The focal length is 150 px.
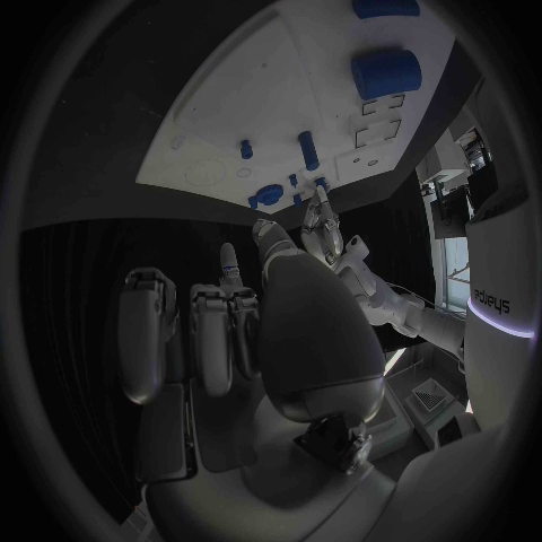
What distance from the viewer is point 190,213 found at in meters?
0.318

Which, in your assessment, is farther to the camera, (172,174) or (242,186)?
(242,186)

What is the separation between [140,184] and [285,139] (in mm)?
210

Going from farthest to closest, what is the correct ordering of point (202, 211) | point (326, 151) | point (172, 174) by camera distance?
point (202, 211)
point (326, 151)
point (172, 174)

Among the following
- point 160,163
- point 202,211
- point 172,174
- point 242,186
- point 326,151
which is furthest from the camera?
point 202,211

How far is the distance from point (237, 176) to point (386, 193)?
1.997 ft

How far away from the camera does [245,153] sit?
0.146 metres

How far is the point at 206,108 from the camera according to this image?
9.3cm

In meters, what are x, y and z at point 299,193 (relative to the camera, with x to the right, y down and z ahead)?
(0.083, -0.159, 0.370)

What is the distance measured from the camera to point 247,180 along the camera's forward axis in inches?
9.98

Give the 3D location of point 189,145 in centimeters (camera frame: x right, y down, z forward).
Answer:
(-9.1, -11.6, 13.8)

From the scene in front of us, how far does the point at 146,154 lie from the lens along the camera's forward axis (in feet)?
0.406

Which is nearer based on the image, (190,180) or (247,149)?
(247,149)

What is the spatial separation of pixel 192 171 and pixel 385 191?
0.648 m

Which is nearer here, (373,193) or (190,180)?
(190,180)

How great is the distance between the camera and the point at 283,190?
1.096ft

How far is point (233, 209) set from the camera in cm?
37.4

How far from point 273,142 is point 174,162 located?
0.127 m

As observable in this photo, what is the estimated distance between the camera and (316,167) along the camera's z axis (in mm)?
156

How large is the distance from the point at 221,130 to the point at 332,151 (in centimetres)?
18.7

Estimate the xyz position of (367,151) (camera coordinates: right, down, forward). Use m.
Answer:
(0.176, -0.167, 0.202)

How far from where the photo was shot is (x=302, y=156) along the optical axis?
21.7 centimetres

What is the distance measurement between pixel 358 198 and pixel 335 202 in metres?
0.102
